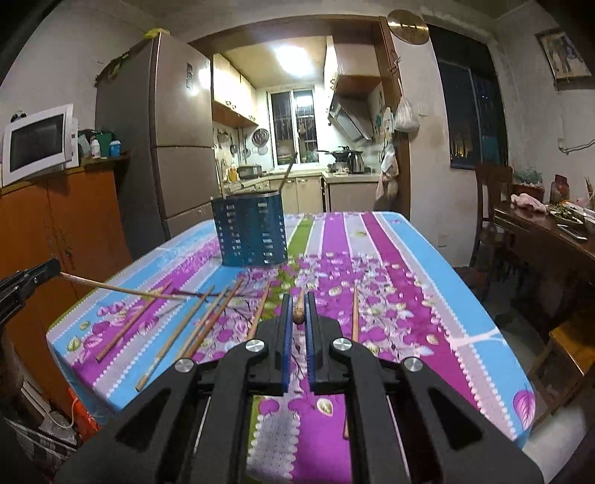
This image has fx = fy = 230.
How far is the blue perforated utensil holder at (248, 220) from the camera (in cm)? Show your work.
Actual size ≈ 14.3 cm
Edges: (245, 193), (253, 266)
Size in pixels = √((253 - 245)² + (266 - 193)²) = 73 px
Depth = focal length × actual size / size in pixels = 230 × 14.3 / 73 = 45.1 cm
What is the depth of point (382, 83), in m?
1.395
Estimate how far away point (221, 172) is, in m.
2.720
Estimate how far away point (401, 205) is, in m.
1.542
